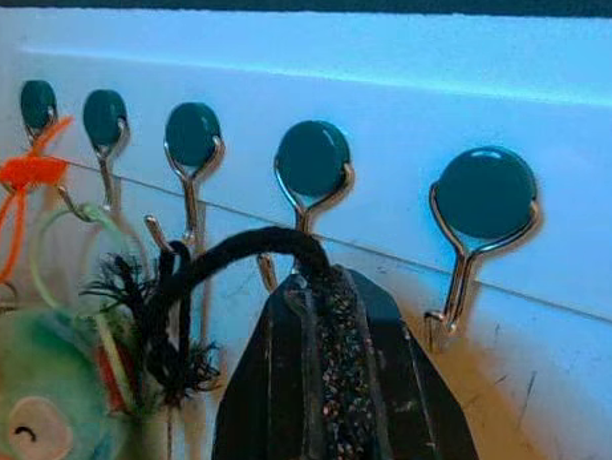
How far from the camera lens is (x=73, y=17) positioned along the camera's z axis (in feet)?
0.541

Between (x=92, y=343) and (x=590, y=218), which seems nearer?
(x=590, y=218)

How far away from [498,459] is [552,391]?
0.066ft

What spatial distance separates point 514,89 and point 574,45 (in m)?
0.012

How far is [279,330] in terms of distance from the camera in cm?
8.6

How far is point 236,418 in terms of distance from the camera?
0.074 metres

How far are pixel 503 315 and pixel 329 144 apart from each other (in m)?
0.052

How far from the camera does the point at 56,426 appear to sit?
0.522 ft

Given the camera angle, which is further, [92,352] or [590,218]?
[92,352]

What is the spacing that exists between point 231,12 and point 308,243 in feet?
0.208

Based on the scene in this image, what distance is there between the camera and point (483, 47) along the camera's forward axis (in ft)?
0.350

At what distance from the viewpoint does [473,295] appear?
4.54 inches

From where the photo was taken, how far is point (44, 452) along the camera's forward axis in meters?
0.161

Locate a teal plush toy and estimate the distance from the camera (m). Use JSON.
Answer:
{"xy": [43, 439], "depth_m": 0.160}

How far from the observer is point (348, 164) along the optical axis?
0.407ft

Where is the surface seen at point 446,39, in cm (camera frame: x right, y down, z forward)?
(2.8, -3.8, 11.0)

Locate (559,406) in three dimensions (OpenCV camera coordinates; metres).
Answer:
(0.051, 0.036, 0.112)
